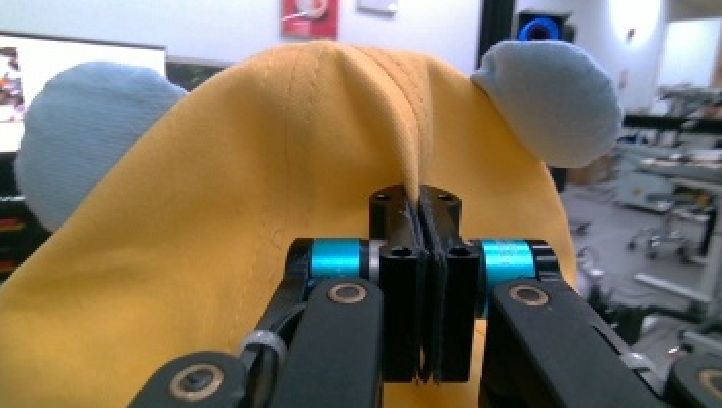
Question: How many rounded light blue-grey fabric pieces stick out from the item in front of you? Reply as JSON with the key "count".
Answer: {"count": 2}

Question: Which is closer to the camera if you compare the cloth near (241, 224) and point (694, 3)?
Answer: the cloth near (241, 224)

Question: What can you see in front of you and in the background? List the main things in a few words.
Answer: Yellow fabric item, gripper, screen, red wall sign, lab furniture

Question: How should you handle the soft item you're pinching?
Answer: Keep a firm pinch on the fold and lift slowly so the fabric doesn't slip or snag.

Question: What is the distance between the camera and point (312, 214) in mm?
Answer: 145 millimeters

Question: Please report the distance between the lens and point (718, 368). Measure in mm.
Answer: 56 millimeters

